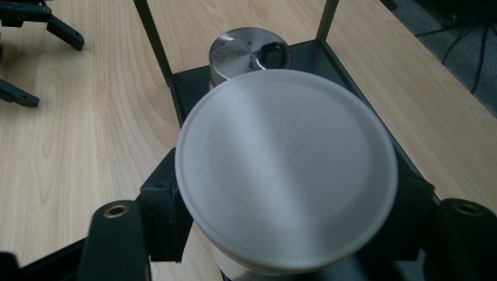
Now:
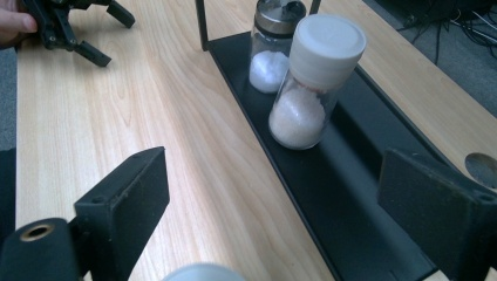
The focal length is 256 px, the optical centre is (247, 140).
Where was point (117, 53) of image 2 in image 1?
[57, 86]
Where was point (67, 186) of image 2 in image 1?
out of view
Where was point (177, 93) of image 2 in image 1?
[120, 150]
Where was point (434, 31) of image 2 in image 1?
[479, 33]
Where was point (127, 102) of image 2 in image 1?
[51, 162]
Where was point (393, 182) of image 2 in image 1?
on the gripper
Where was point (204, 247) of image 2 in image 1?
out of view
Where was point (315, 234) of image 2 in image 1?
out of view
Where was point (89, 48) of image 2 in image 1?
[6, 87]
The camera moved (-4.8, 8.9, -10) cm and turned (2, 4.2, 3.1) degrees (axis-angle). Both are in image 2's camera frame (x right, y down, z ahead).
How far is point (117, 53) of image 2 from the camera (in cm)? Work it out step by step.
In image 1: (57, 86)
Lens distortion: small
Corrected for the turn = (57, 86) rotated by (-2, -4.2, -3.1) degrees = (25, 104)
Shift in x = 25 - 117 = -92 px
Pixels from centre = 25 - 247 = -222 px
Depth = (focal length · move right - pixels from centre · move ahead) / shift = (256 · (-4.8) - (-222) · (-10)) / (-92) = (-1228.8 - 2220) / (-92) = -3448.8 / (-92) = 37.5 cm
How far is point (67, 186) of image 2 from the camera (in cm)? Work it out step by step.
In image 1: out of view, so can't triangulate
Depth ≈ 26.4 cm
